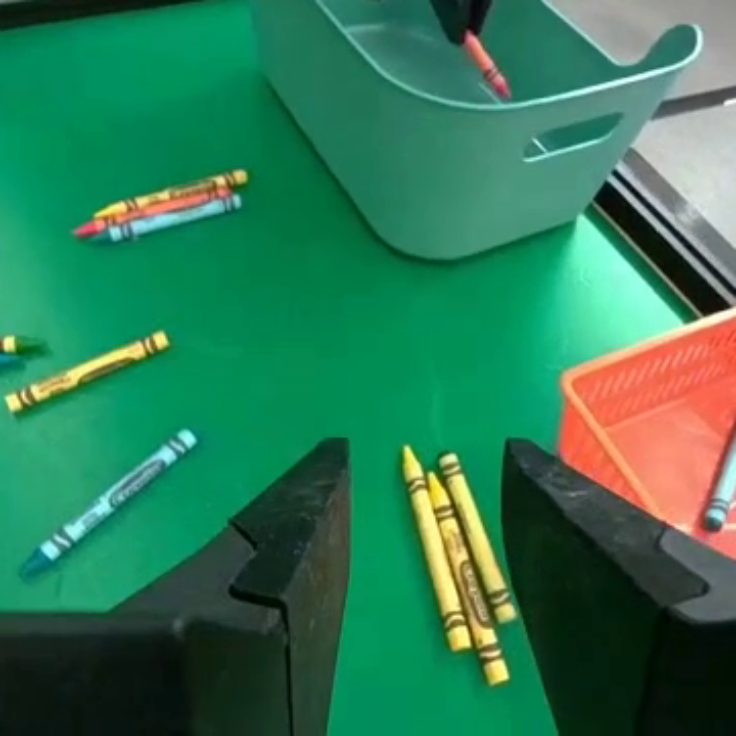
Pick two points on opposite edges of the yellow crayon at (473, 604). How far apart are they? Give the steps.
Actual size ≈ 9.1 cm
Endpoints: (429, 472), (500, 684)
Size in pixels = sqrt((500 - 429)^2 + (684 - 472)^2) = 224 px
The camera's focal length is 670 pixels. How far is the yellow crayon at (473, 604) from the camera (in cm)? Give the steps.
Distance = focal length * actual size / size in pixels = 670 * 9.1 / 224 = 27.2 cm
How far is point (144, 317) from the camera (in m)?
0.346
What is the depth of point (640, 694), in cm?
6.5
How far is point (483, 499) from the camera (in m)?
0.307
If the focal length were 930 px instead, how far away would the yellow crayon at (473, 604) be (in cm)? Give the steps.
Distance = focal length * actual size / size in pixels = 930 * 9.1 / 224 = 37.8 cm
